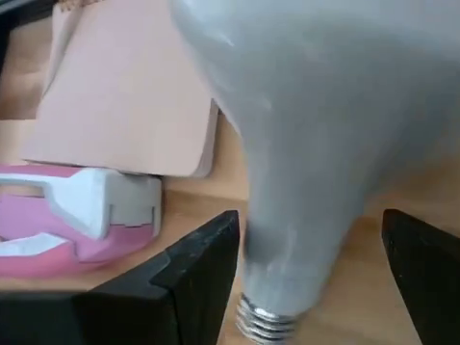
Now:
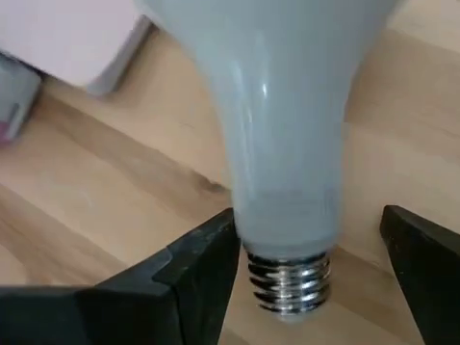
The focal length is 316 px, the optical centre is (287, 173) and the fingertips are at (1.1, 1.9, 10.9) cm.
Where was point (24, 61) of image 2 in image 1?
[148, 172]
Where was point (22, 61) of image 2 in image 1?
[148, 173]
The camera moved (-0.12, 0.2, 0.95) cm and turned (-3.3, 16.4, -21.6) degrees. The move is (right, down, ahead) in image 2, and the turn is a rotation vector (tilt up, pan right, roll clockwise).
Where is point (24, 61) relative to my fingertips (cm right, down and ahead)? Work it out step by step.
In image 1: (148, 172)
Lens distortion: small, but the point shifts too little to triangulate reliably
Estimated depth ≈ 12.8 cm
Right of the camera ≈ -10.8 cm
Down from the camera ≈ -4.6 cm
From the fingertips = (right, down, depth) - fingertips = (-10.8, -4.6, 12.8) - (1.1, 1.9, 10.9) = (-11.9, -6.5, 1.9) cm
Between the fingers? no
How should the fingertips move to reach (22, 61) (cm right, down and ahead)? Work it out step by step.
In image 1: (148, 173)
Lens distortion: small, but the point shifts too little to triangulate reliably
Estimated depth ≈ 12.9 cm
Right of the camera ≈ -11.0 cm
Down from the camera ≈ -4.7 cm
From the fingertips = (right, down, depth) - fingertips = (-11.0, -4.7, 12.9) - (1.1, 1.9, 10.9) = (-12.1, -6.6, 2.0) cm
Between the fingers? no
